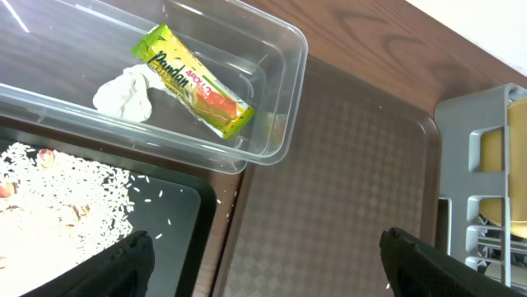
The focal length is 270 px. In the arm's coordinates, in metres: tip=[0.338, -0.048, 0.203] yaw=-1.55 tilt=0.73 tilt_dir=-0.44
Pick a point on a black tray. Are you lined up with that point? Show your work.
Black tray: at (178, 223)
Spot straight below the gripper: (190, 212)
Offset right in the picture ≈ -0.012 m
Offset up in the picture ≈ -0.012 m
Picture right, in the arm's axes = (cos(yaw), sin(yaw)) = (cos(-1.55), sin(-1.55)) = (0.021, -1.000)
Picture up, in the arm's axes = (-sin(yaw), cos(yaw)) = (1.000, 0.021)
Move = offset right × picture right + offset up × picture up = -0.012 × (0.021, -1.000) + (-0.012) × (1.000, 0.021) = (-0.012, 0.012) m
Goal = tip + move = (0.338, -0.048) + (-0.012, 0.012) = (0.326, -0.036) m
Distance to move = √((-0.012)² + 0.012²) = 0.017 m
Lined up (within 0.02 m)? 0.017 < 0.02, so yes
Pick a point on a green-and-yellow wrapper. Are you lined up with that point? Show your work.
Green-and-yellow wrapper: at (193, 81)
Spot straight below the gripper: (190, 212)
Offset right in the picture ≈ -0.008 m
Offset up in the picture ≈ 0.139 m
Picture right, in the arm's axes = (cos(yaw), sin(yaw)) = (cos(-1.55), sin(-1.55)) = (0.021, -1.000)
Picture up, in the arm's axes = (-sin(yaw), cos(yaw)) = (1.000, 0.021)
Move = offset right × picture right + offset up × picture up = -0.008 × (0.021, -1.000) + 0.139 × (1.000, 0.021) = (0.139, 0.011) m
Goal = tip + move = (0.338, -0.048) + (0.139, 0.011) = (0.477, -0.037) m
Distance to move = √(0.139² + 0.011²) = 0.139 m
Lined up (within 0.02 m)? 0.139 ≥ 0.02, so no
